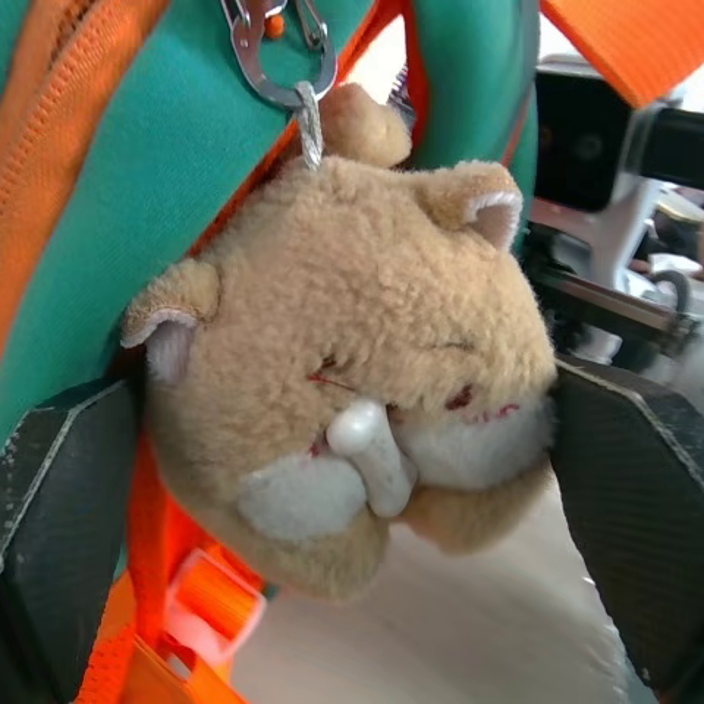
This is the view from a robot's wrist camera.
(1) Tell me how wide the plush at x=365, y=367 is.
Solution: ~7.5 centimetres
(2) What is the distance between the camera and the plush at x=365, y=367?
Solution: ~8.7 centimetres
